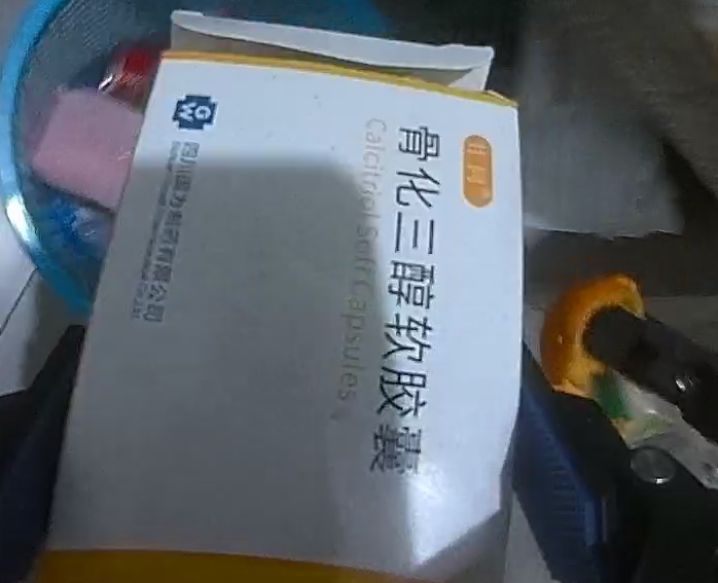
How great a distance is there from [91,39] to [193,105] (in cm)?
28.8

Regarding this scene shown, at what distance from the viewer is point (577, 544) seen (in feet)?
0.253

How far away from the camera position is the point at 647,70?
309 mm

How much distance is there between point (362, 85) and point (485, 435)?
0.065 metres

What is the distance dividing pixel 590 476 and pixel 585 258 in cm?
50.3

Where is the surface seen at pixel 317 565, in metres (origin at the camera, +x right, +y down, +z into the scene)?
(-0.005, 0.039, 0.085)

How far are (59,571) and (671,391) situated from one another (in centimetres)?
18.3

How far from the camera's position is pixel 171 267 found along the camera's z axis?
0.096 metres

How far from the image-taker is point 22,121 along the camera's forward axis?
0.299m

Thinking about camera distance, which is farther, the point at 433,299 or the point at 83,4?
the point at 83,4

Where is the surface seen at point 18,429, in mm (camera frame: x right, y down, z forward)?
(-49, 22, 83)

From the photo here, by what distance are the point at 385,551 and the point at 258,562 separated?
18 mm

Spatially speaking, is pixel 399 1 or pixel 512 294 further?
pixel 399 1

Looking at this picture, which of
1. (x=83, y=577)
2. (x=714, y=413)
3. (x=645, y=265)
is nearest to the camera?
(x=83, y=577)

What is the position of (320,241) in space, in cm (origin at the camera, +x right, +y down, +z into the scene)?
(-0.6, -0.8, 10.1)

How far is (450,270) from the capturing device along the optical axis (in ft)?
0.342

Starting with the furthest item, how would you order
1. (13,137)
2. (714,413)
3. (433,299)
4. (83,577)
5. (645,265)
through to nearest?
1. (645,265)
2. (13,137)
3. (714,413)
4. (433,299)
5. (83,577)

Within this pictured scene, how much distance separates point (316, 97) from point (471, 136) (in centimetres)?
2.9

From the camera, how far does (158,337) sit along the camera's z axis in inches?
3.64

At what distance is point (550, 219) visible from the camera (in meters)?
0.507

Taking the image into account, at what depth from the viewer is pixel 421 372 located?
3.87 inches

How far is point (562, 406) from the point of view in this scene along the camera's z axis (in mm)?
98
